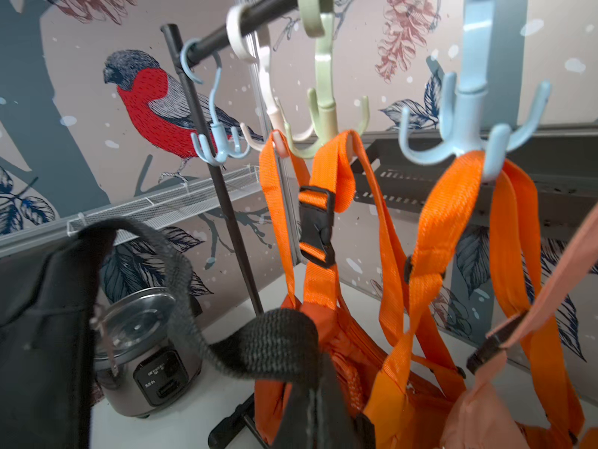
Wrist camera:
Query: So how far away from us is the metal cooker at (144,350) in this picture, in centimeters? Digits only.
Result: 47.2
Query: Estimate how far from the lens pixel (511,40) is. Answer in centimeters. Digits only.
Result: 35.5
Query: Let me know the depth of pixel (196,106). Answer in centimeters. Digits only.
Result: 35.1
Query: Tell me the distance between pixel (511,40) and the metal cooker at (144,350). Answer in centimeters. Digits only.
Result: 76.7
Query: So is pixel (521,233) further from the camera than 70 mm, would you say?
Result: Yes
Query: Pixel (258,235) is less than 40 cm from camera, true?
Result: No
